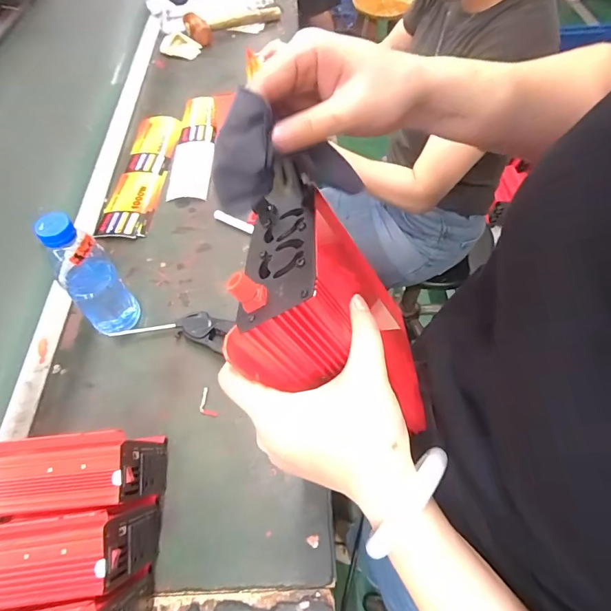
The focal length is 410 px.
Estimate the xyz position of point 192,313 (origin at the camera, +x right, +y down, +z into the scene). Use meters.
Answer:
(-0.175, 0.012, 0.635)

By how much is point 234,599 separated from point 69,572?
0.609 feet

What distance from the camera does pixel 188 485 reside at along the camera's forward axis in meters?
0.507

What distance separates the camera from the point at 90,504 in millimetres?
379

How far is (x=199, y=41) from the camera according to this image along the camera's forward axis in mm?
1051

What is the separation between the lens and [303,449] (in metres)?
0.245

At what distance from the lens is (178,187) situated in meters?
0.788

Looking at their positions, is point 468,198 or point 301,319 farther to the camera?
point 468,198

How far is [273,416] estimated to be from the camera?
0.813 ft

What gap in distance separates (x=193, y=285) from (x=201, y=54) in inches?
27.60

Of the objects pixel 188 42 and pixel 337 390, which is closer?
pixel 337 390

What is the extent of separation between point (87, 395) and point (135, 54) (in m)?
0.947

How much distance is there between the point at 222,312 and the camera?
2.119 feet

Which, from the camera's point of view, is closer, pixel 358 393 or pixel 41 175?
pixel 358 393

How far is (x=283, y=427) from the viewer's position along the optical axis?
0.247 meters

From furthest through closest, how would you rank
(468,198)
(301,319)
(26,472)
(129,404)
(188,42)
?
(188,42) → (468,198) → (129,404) → (26,472) → (301,319)

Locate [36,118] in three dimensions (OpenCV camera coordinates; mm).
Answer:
(-621, -431, 948)

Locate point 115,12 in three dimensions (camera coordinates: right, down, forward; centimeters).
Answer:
(-50.6, -77.9, 109.4)

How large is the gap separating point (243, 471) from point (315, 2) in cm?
198.5

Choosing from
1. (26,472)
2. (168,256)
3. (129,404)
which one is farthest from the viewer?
(168,256)

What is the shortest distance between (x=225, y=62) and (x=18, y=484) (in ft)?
3.264

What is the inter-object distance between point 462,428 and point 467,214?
0.657 m

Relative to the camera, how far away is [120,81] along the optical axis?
1056 millimetres
